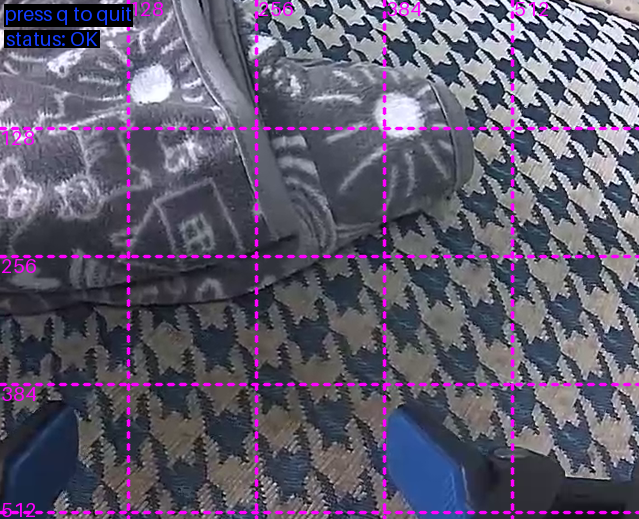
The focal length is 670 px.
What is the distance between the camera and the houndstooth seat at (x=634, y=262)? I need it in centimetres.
Around 26.0 centimetres.

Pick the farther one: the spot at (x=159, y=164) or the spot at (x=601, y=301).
The spot at (x=601, y=301).

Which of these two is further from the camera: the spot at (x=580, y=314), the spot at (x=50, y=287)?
The spot at (x=580, y=314).

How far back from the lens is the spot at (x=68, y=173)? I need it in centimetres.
Around 19.5 centimetres.

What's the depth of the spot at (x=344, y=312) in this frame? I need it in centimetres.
Around 24.3 centimetres.

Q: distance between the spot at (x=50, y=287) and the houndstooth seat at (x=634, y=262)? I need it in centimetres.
Around 22.3 centimetres.

